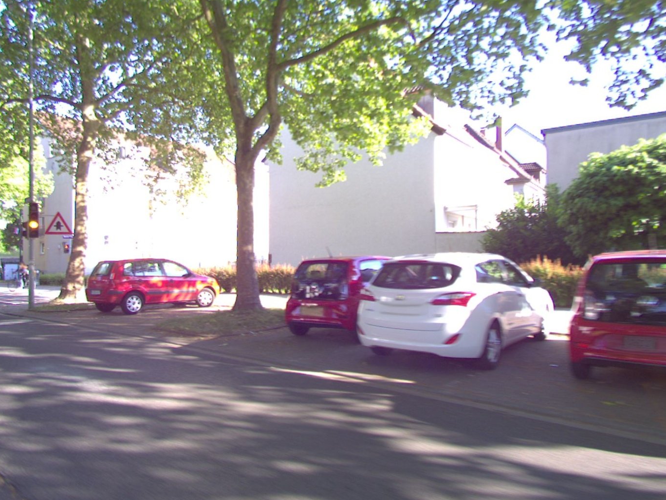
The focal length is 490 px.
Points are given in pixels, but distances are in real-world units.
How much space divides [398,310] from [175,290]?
9.54 m

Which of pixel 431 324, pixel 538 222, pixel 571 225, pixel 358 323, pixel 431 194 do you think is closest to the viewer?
pixel 431 324

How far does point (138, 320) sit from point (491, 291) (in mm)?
8890

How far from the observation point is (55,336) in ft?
31.4

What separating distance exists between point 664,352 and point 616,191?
982 centimetres

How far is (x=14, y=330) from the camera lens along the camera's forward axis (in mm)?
10480

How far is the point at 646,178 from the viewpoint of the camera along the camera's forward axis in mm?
13161

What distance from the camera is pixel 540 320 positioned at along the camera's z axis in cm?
798

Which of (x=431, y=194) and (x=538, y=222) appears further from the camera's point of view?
(x=431, y=194)

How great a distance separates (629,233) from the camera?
14213mm

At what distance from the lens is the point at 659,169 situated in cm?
1288

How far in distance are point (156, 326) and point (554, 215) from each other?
13.2m

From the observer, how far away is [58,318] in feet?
40.7

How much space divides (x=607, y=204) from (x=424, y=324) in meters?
10.1

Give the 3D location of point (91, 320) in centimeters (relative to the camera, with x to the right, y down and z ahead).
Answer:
(-612, 173, 1199)

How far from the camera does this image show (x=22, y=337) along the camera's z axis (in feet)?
30.9

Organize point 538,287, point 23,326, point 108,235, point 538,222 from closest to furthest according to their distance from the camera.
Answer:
1. point 538,287
2. point 23,326
3. point 538,222
4. point 108,235

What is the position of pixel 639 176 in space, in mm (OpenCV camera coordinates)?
(8153, -1896, 13396)

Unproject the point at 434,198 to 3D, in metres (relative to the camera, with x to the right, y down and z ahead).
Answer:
(4.56, -2.23, 22.12)

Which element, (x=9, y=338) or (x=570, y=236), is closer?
(x=9, y=338)

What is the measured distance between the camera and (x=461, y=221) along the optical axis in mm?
24846

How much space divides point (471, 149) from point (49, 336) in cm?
2107
